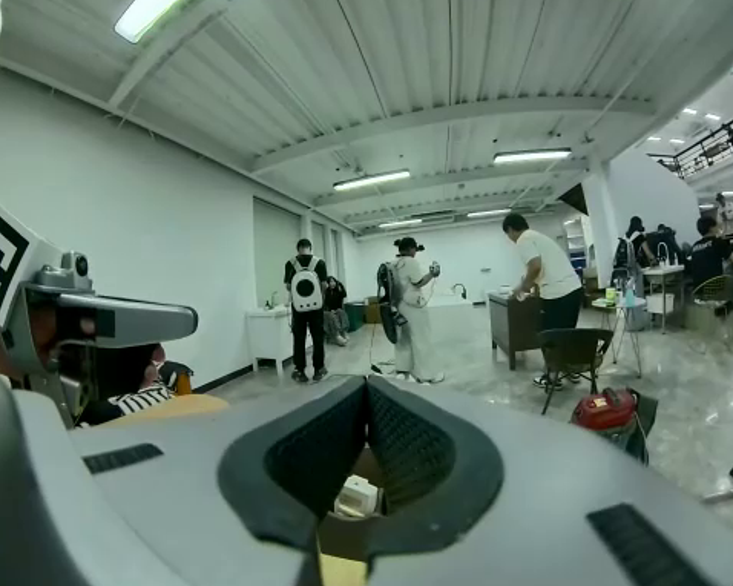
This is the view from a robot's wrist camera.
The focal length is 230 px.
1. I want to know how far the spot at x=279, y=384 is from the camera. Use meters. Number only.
2.556
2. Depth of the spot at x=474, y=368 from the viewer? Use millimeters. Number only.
2453
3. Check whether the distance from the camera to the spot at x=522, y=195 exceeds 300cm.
Yes.
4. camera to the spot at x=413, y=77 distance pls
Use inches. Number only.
61.5
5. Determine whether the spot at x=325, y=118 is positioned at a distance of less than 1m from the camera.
No.
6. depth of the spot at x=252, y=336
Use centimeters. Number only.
294.7
